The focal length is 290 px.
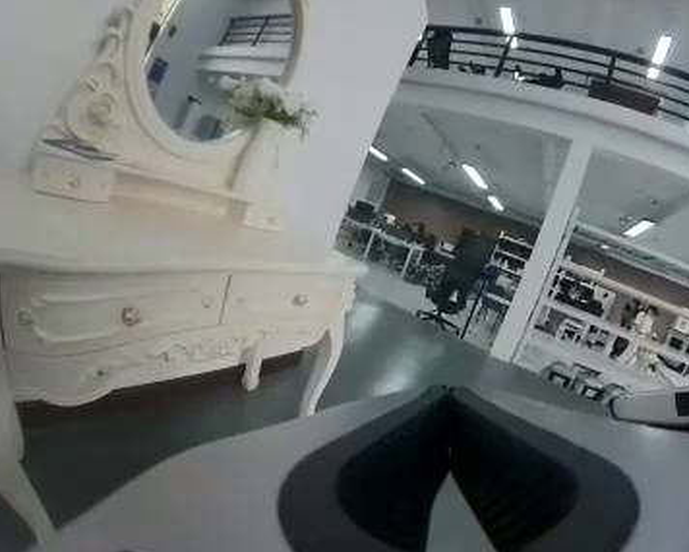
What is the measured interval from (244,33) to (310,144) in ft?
1.494

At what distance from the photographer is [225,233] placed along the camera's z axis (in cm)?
79.0

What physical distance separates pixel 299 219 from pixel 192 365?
0.745m

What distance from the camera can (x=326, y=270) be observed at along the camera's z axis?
84.3 centimetres

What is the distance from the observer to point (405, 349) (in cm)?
228.5

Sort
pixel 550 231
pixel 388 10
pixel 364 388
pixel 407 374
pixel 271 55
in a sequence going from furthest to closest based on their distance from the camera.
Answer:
pixel 550 231, pixel 407 374, pixel 364 388, pixel 388 10, pixel 271 55

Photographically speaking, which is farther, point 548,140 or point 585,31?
point 585,31

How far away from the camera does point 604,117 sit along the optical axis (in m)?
1.722

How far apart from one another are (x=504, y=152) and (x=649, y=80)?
2.079 m

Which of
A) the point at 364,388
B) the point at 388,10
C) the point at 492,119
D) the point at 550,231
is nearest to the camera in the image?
the point at 388,10

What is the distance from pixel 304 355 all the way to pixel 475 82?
3106mm

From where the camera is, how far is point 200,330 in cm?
61.8

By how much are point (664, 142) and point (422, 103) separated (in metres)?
2.675

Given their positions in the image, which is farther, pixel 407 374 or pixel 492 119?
pixel 492 119

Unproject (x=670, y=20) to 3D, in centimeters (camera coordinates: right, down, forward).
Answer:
(403.2, -351.1, 139.8)

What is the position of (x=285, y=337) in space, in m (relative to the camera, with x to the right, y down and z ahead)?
(-0.162, 0.167, 0.827)

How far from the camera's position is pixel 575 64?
81.41 inches

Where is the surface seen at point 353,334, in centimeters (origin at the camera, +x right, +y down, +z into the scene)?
(5.8, 44.7, 230.0)

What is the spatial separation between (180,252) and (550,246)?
2.701 meters

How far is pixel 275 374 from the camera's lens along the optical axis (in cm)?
153.5

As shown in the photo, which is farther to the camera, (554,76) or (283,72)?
(554,76)

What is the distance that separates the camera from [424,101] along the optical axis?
303.4cm

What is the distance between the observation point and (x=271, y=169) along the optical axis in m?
0.935
